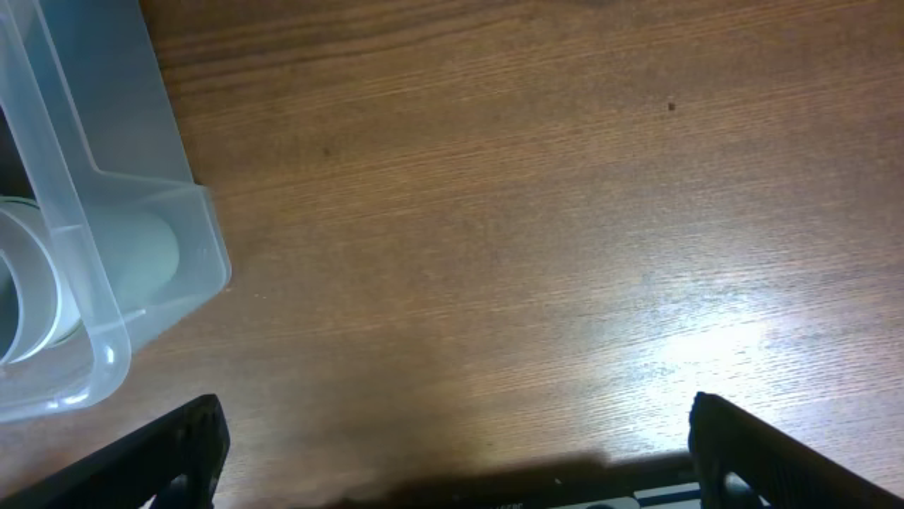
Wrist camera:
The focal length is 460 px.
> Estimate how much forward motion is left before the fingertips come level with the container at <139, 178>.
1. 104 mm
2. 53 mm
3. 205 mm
3
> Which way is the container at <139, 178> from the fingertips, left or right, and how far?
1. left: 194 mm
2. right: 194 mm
1
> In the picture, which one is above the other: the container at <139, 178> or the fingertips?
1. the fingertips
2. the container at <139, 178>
2
